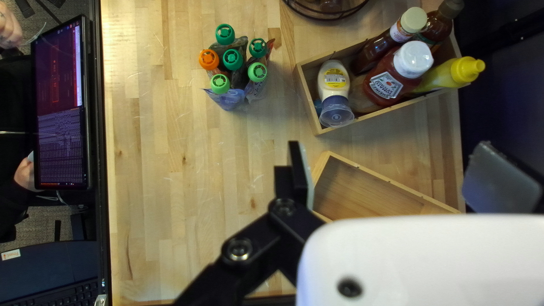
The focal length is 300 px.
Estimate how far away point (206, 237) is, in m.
0.629
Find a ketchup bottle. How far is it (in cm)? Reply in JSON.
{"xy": [391, 80], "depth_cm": 50.1}
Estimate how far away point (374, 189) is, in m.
0.636
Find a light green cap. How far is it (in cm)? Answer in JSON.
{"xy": [220, 83], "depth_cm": 48.9}
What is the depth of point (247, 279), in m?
0.093
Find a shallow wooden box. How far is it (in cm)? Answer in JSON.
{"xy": [306, 68], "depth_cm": 60.8}
